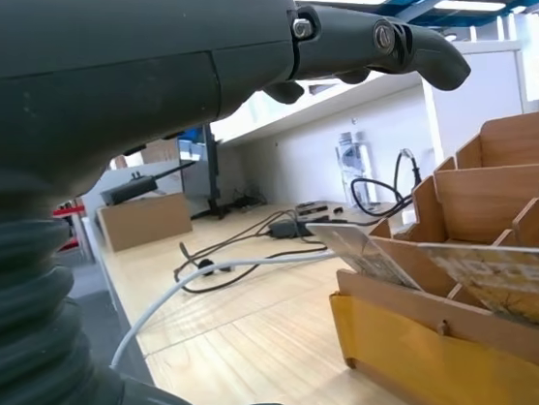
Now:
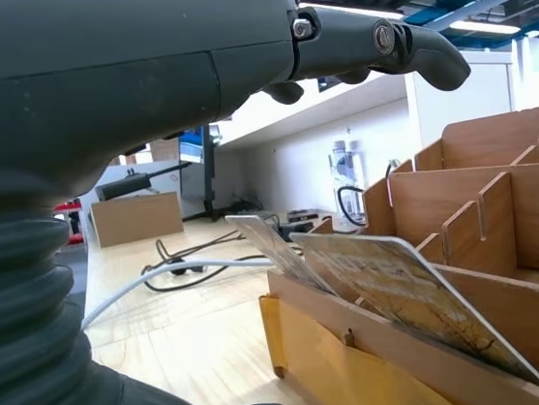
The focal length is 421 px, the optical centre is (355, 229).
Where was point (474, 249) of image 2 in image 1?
out of view
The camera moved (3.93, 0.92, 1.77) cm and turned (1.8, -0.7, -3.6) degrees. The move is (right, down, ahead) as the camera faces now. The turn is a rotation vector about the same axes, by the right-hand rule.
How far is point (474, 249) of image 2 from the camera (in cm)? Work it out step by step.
Match in image 1: out of view, so can't triangulate
Depth ≈ 18.3 cm
